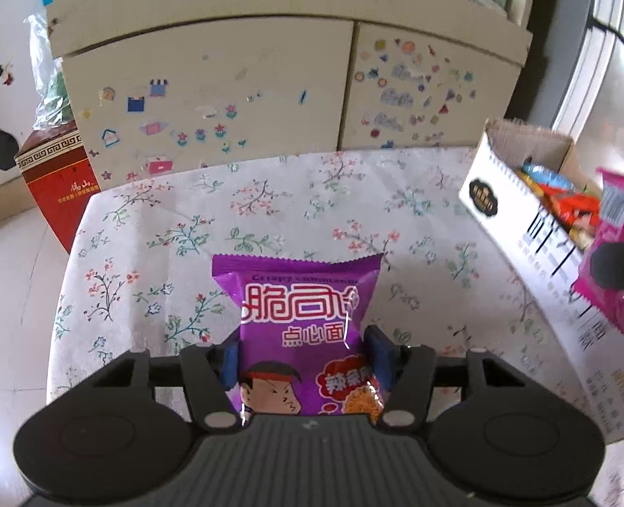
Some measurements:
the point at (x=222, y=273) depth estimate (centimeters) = 14.0
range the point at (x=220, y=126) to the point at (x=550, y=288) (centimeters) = 31.6
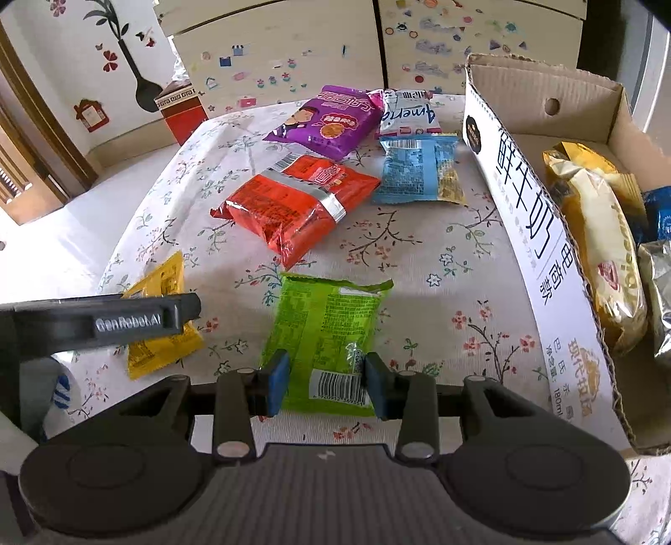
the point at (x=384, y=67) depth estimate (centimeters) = 31.0
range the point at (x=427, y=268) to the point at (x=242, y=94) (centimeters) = 35.7
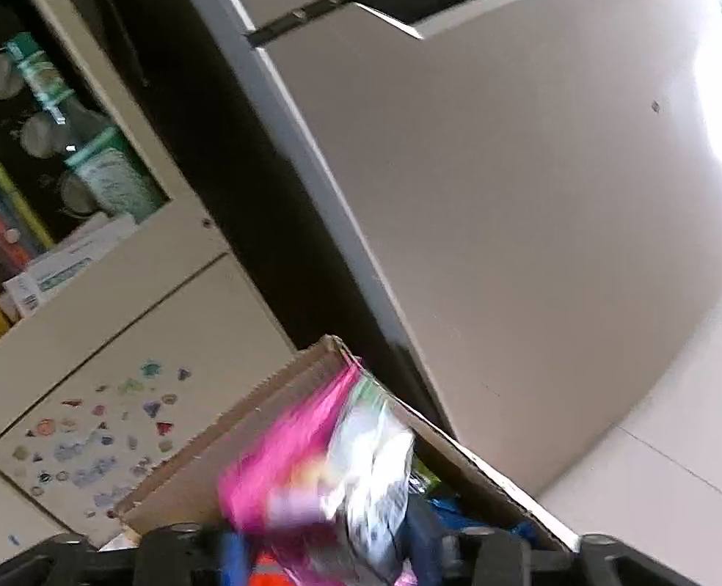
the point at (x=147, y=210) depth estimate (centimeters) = 41.1
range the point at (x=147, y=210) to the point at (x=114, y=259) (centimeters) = 5.5
